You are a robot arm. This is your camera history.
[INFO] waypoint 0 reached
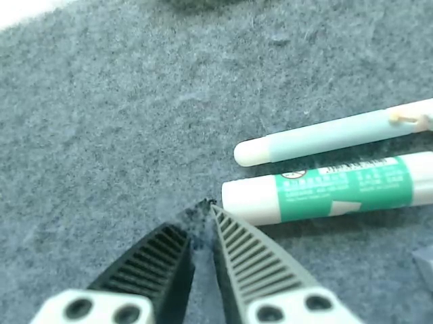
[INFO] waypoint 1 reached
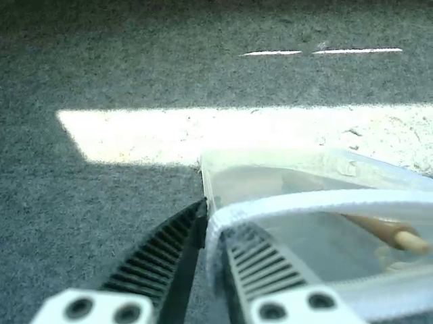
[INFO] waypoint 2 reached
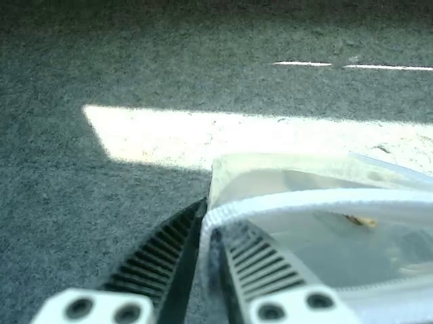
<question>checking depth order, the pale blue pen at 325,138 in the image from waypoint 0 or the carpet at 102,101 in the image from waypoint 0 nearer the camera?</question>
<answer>The pale blue pen</answer>
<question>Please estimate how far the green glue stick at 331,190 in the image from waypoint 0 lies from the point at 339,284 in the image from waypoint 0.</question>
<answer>Approximately 0.041 m</answer>
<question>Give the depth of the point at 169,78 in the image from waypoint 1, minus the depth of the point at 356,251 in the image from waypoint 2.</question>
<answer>0.083 m</answer>
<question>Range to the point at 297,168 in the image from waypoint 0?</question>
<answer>Approximately 0.133 m</answer>
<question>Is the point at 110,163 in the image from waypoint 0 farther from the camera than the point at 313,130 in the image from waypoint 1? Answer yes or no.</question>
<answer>No</answer>
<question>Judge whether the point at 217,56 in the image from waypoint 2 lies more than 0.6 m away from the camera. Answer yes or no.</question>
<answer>No</answer>
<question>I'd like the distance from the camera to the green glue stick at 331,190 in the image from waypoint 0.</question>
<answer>Approximately 0.113 m</answer>
